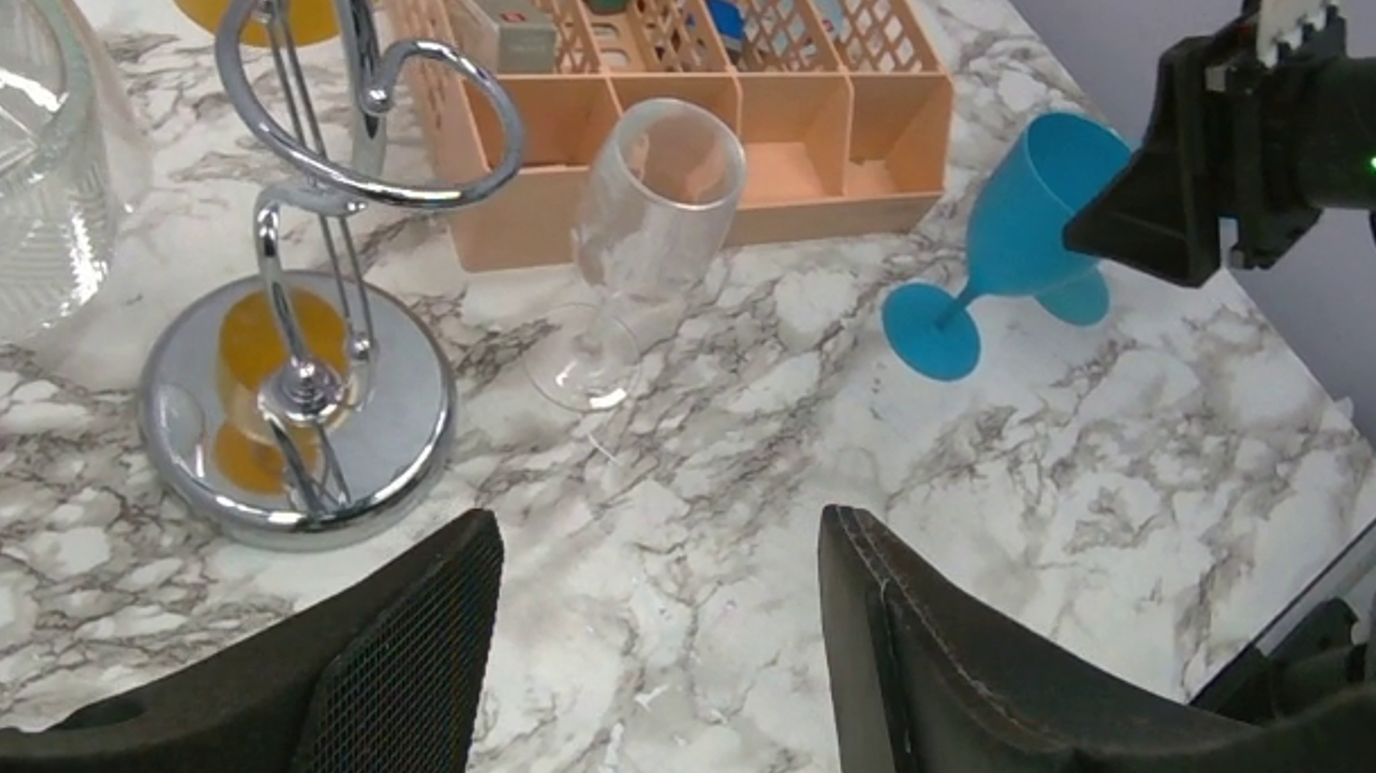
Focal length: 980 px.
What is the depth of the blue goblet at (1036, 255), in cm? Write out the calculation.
Physical size ≈ 18.1 cm
Endpoints: (936, 379), (1126, 146)
Apparent size = √((1126 - 936)² + (379 - 146)²) = 301 px
Distance from the camera = focal length × physical size / apparent size = 980 × 18.1 / 301 = 58.9 cm
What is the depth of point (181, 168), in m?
0.524
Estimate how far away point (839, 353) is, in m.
0.621
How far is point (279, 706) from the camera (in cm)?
7.5
